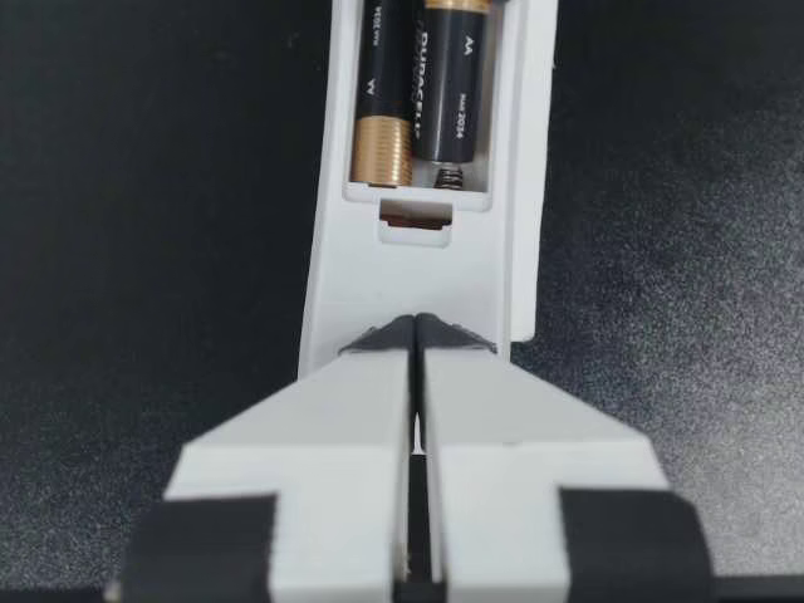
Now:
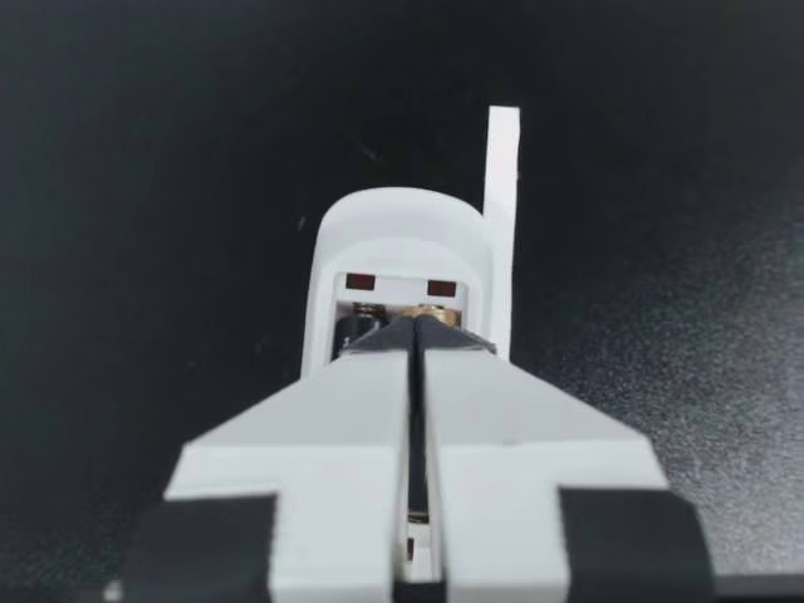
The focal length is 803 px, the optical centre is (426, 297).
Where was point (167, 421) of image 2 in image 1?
[194, 106]
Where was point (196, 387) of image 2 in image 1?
[224, 73]
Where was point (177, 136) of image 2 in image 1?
out of view
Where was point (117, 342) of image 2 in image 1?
[139, 24]
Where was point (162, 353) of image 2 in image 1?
[187, 37]
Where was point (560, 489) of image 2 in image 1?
on the gripper
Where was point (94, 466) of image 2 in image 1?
[120, 149]
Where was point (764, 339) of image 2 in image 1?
out of view
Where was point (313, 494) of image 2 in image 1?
on the gripper
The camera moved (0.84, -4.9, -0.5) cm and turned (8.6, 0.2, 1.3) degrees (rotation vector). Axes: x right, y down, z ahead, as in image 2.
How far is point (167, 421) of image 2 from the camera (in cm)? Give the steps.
In image 1: (194, 106)
Lens distortion: small
Without the rotation = (194, 106) rotated by (-8.6, -0.2, -1.3) degrees = (194, 235)
Parallax in y = 235 - 421 = -186 px
Pixels from centre = 235 - 297 = -62 px
Depth = (focal length * move down - pixels from centre * move ahead) / parallax = (803 * (-4.9) - (-62) * (-0.5)) / (-186) = (-3934.7 - 31) / (-186) = -3965.7 / (-186) = 21.3 cm
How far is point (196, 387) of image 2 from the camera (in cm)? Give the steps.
In image 1: (224, 73)
Lens distortion: small
Without the rotation = (224, 73) rotated by (-8.6, -0.2, -1.3) degrees = (223, 203)
Parallax in y = 203 - 387 = -184 px
Pixels from centre = 203 - 297 = -94 px
Depth = (focal length * move down - pixels from centre * move ahead) / parallax = (803 * (-4.9) - (-94) * (-0.5)) / (-184) = (-3934.7 - 47) / (-184) = -3981.7 / (-184) = 21.6 cm
